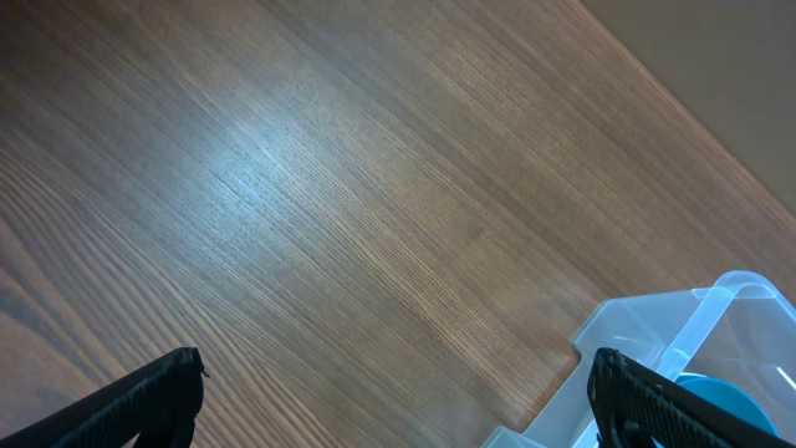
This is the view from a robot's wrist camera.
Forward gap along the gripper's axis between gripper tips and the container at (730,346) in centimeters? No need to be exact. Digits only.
18
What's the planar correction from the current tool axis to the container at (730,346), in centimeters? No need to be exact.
right 27 / down 16
